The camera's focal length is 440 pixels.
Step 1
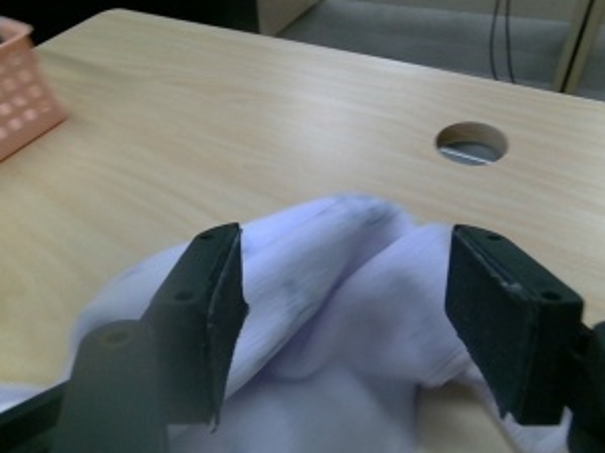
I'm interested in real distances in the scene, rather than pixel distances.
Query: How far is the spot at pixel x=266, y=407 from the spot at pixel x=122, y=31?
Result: 52.6 centimetres
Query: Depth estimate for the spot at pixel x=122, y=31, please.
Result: 55.5 centimetres
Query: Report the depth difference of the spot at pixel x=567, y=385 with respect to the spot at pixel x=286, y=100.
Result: -31.9 centimetres
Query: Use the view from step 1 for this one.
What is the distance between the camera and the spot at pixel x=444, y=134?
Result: 32.6 centimetres
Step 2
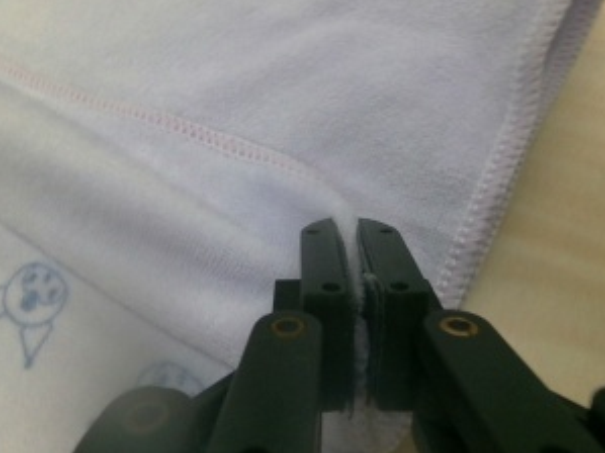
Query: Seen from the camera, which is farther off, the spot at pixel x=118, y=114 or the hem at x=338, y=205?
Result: the spot at pixel x=118, y=114
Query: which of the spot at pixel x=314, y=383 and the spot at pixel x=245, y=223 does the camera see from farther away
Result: the spot at pixel x=245, y=223
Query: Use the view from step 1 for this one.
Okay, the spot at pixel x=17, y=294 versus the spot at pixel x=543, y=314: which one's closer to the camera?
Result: the spot at pixel x=543, y=314
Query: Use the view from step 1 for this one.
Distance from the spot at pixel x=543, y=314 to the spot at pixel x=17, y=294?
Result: 31.0 centimetres
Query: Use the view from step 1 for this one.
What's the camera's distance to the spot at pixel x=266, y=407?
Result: 20.3 centimetres
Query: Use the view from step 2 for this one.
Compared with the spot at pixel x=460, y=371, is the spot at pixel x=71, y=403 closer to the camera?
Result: no
